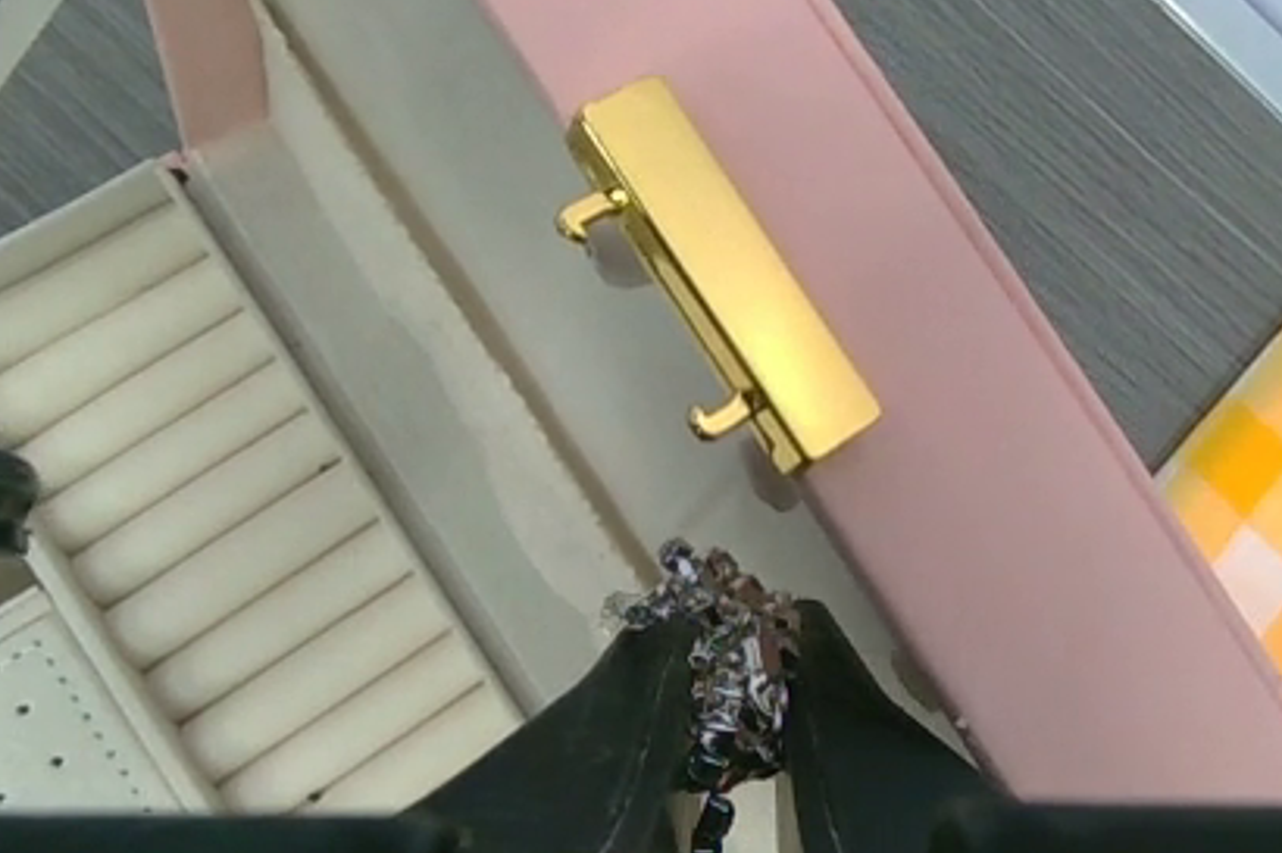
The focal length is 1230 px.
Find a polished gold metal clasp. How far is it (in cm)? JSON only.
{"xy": [645, 160], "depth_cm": 9.2}
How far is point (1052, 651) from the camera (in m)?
0.097
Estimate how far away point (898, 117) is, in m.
0.104
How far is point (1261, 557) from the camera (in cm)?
35.4
